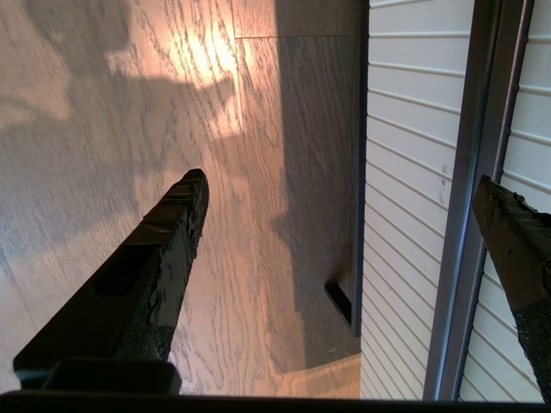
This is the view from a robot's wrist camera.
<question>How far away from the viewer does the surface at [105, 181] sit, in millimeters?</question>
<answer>roughly 398 millimeters</answer>
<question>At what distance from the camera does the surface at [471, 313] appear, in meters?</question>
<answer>roughly 0.21 meters</answer>
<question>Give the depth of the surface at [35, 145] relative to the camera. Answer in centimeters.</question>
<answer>roughly 37 centimeters</answer>
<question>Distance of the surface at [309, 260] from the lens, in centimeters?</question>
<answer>roughly 51 centimeters</answer>
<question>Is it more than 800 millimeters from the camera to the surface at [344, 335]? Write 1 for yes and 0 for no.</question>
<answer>0</answer>
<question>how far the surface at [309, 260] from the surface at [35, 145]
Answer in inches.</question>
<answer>roughly 13 inches</answer>
